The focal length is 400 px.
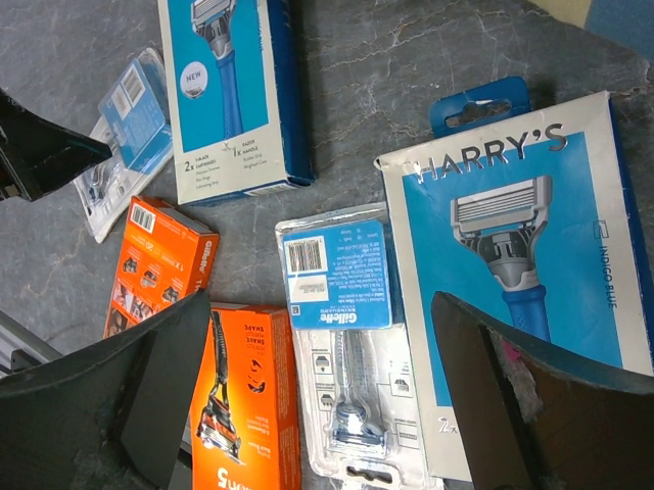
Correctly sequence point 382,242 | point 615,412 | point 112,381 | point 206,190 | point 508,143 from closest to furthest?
point 615,412
point 112,381
point 508,143
point 382,242
point 206,190

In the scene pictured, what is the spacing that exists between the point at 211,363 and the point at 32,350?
0.382 m

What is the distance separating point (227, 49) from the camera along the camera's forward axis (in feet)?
0.963

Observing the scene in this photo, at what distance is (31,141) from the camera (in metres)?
0.307

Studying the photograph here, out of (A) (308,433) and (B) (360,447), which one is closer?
(B) (360,447)

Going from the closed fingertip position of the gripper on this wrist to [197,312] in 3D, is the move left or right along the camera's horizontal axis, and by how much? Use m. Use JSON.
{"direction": "left", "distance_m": 0.042}

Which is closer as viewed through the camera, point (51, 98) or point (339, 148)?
point (339, 148)

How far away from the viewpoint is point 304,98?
0.975ft

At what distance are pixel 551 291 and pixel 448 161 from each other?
0.272 ft

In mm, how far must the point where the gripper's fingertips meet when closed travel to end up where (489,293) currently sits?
106

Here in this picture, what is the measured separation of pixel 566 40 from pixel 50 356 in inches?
25.29

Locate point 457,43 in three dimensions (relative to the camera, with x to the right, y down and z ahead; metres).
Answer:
(0.080, -0.122, 0.239)

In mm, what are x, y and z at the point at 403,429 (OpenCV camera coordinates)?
(53, 124, 269)

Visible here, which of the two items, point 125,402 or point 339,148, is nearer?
point 125,402

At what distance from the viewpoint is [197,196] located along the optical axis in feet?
1.022

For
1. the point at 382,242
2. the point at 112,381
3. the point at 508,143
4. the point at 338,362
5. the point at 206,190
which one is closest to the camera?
the point at 112,381

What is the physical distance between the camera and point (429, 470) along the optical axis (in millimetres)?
228

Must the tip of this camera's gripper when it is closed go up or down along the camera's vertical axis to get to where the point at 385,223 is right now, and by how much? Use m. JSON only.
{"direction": "up", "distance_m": 0.035}

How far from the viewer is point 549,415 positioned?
7.3cm

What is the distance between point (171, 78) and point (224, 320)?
0.662 feet

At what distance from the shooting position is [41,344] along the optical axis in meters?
0.540

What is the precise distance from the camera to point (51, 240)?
19.96 inches

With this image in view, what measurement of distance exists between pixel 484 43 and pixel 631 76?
0.250ft

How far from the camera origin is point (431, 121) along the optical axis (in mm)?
225

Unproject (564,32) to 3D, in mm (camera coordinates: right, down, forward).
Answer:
(128, -114, 211)

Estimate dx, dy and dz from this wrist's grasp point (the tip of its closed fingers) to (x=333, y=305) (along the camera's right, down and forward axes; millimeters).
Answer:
(8, 20, 122)

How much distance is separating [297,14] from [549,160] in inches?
8.38
